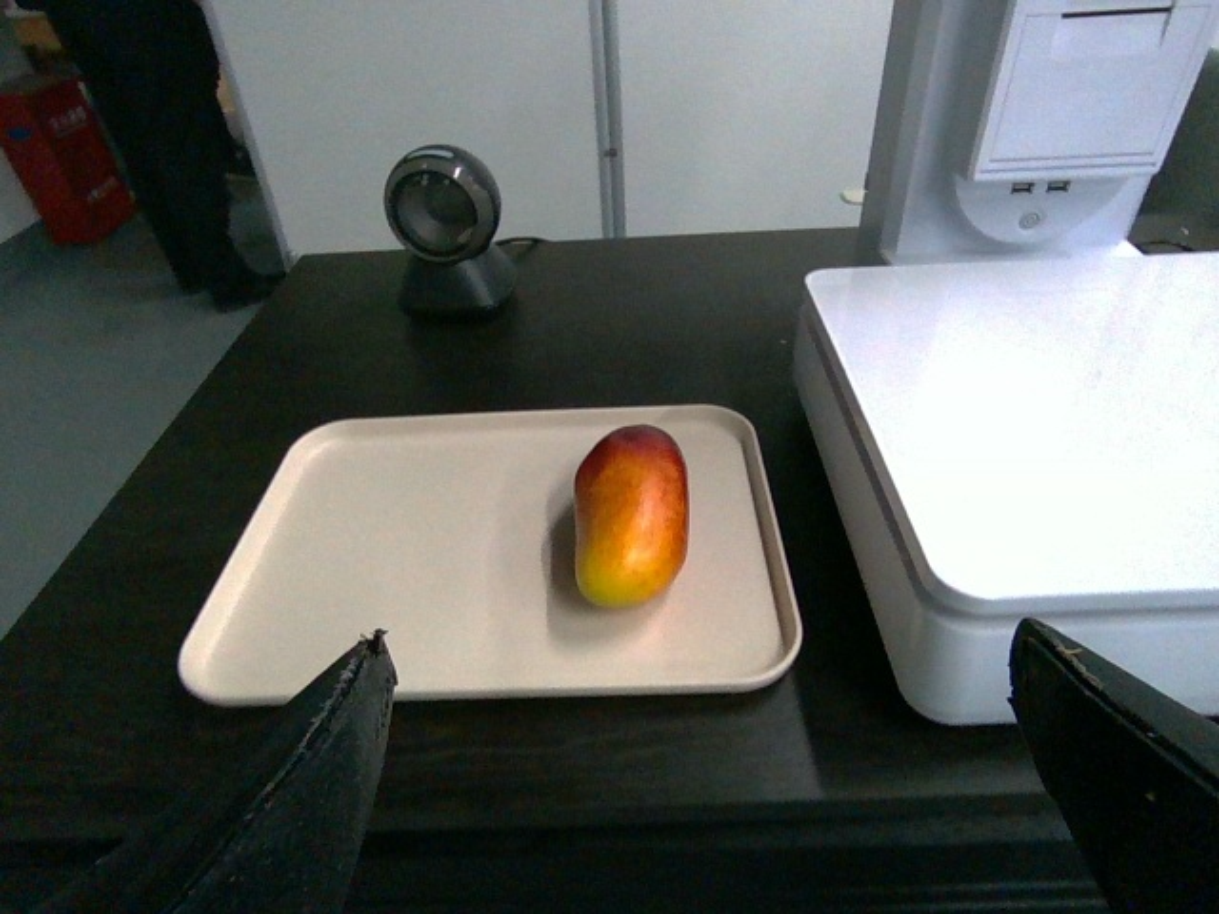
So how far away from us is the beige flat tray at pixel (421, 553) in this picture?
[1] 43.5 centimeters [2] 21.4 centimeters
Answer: [1] 43.5 centimeters
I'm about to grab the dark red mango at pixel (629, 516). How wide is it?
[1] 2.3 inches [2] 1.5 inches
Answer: [1] 2.3 inches
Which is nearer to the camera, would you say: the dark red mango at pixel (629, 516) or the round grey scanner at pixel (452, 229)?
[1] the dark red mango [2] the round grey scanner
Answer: [1] the dark red mango
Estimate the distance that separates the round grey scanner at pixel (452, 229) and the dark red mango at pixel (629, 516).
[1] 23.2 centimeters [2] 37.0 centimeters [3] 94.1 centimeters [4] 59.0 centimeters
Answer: [2] 37.0 centimeters
